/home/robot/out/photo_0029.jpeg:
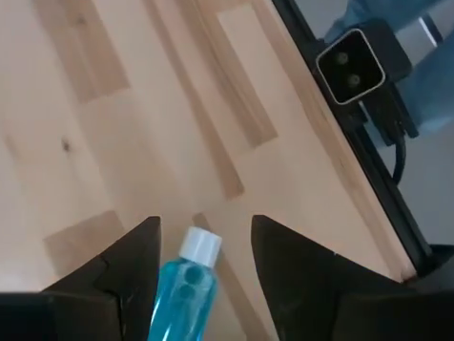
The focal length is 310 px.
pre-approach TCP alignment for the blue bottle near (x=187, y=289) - 0.7 centimeters to the left / 6.6 centimeters down
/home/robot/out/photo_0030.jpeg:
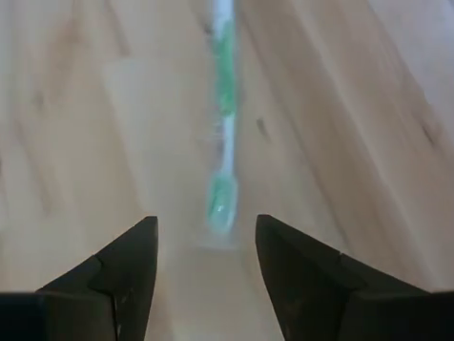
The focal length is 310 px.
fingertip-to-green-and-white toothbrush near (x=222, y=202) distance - 6.2 centimeters
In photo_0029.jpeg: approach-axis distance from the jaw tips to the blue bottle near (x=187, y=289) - 4.5 centimeters
